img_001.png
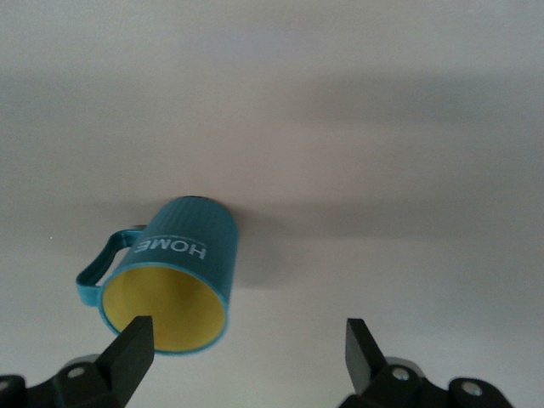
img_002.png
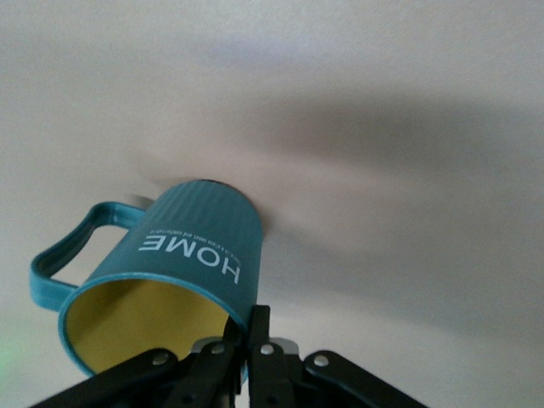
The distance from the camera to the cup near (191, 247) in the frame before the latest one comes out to 214 mm.
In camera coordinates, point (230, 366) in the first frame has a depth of 373 mm.
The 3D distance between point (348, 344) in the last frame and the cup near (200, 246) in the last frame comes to 169 mm.
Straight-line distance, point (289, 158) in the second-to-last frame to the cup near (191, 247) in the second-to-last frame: 101 mm.
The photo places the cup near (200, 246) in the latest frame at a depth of 139 mm.
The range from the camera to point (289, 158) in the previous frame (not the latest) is 256 mm.
